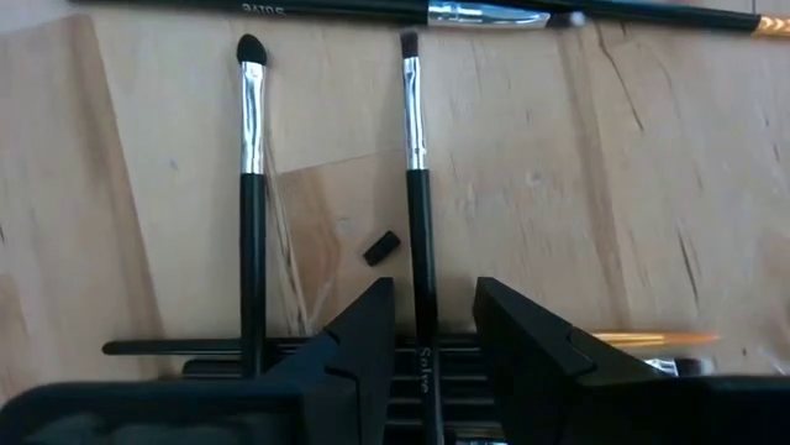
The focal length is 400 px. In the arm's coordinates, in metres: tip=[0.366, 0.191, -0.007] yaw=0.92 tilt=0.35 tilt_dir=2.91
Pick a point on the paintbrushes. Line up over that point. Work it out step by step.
Paintbrushes: pixel (416, 186)
Spot straight below the gripper: (441, 290)
Gap right in the image ~ -0.006 m
Gap up in the image ~ 0.028 m
Image right, in the arm's axes = (cos(yaw), sin(yaw)) = (cos(0.92), sin(0.92)) = (0.606, 0.796)
Image up, in the arm's axes = (-sin(yaw), cos(yaw)) = (-0.796, 0.606)
Move = gap right * image right + gap up * image up = -0.006 * (0.606, 0.796) + 0.028 * (-0.796, 0.606) = (-0.026, 0.012) m
New position = tip + move = (0.366, 0.191) + (-0.026, 0.012) = (0.340, 0.203) m
Distance to move = sqrt((-0.026)**2 + 0.012**2) = 0.029 m
Lined up before the move (within 0.02 m)? 0.029 >= 0.02, so no
